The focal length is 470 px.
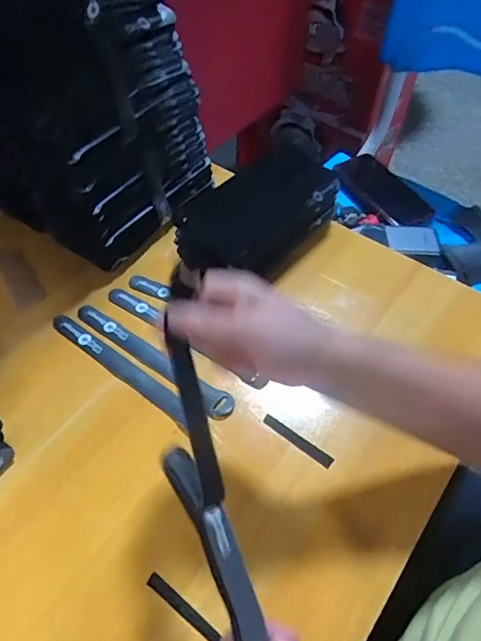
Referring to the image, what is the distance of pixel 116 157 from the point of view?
1.682 ft

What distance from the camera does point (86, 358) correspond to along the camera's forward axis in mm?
477

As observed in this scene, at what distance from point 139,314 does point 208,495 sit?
10.97 inches

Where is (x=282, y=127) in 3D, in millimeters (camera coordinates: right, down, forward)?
(123, -564, 1412)

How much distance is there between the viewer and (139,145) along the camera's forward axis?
53.4 cm

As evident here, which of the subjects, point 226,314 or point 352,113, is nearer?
point 226,314

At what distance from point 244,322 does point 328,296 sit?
25.4 cm

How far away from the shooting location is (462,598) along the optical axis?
35.2 cm

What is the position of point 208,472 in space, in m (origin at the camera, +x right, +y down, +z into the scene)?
(-0.019, 0.092, 0.277)

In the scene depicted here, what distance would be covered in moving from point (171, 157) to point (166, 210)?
0.064m

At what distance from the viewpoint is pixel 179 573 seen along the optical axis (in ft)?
1.152

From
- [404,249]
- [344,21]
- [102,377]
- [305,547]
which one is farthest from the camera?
[344,21]

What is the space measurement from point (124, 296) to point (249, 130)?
44.18 inches

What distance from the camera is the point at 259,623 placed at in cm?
25.6

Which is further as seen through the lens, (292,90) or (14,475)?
(292,90)

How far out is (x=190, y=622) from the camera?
1.091 feet

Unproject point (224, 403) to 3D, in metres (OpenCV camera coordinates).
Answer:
(-0.015, 0.079, 0.441)

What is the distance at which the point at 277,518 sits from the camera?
37.7 centimetres

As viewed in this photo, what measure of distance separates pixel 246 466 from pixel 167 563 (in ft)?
0.325

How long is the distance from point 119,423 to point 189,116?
38.1 centimetres

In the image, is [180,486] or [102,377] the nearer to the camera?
[180,486]

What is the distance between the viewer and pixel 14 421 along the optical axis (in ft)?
1.416

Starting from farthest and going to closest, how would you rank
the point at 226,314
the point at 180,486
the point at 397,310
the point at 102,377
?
the point at 397,310 → the point at 102,377 → the point at 226,314 → the point at 180,486
